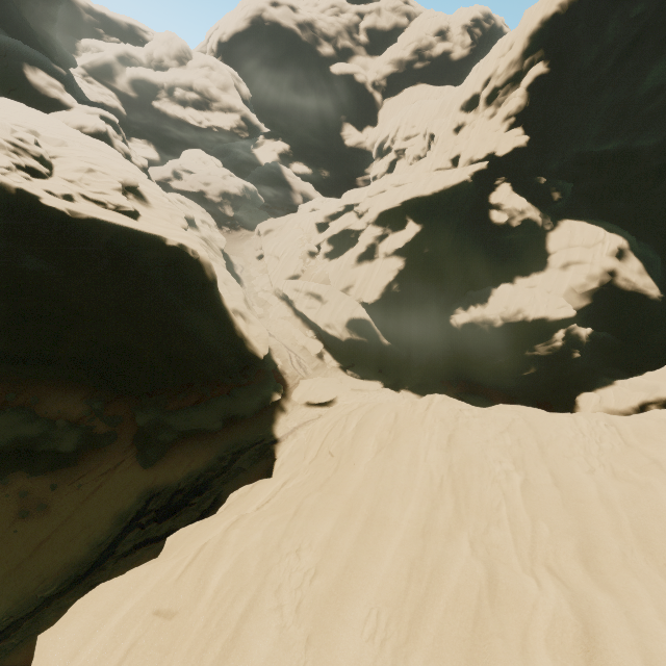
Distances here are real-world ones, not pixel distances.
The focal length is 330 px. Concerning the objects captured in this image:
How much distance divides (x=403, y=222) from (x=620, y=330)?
71.2 ft

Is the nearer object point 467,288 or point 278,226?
point 467,288

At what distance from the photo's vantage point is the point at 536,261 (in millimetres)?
30375

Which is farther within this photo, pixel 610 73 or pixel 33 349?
pixel 610 73

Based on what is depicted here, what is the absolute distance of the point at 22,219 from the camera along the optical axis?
1439cm

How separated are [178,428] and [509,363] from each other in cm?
2617

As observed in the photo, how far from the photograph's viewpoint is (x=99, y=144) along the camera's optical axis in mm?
24250

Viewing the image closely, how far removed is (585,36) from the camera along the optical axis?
29.3 metres

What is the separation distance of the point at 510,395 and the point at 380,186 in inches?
1002

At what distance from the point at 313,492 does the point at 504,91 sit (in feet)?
136

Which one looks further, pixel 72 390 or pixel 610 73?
pixel 610 73

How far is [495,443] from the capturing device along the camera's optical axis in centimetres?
1128

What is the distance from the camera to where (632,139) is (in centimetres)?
3397

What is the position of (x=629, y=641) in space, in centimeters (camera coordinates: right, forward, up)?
(516, 580, -538)

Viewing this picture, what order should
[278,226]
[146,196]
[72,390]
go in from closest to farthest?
[72,390] < [146,196] < [278,226]

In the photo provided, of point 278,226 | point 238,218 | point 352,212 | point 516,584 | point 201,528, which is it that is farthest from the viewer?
point 238,218

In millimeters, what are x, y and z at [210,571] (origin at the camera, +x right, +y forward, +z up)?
(-2919, 7949, -5701)

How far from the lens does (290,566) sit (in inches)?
314

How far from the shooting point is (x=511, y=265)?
103 ft

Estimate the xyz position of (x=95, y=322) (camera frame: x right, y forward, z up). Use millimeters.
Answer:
(-12050, 16875, 554)

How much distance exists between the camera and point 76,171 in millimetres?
18578

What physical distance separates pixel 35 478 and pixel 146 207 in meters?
16.3

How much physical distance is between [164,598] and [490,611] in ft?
23.7
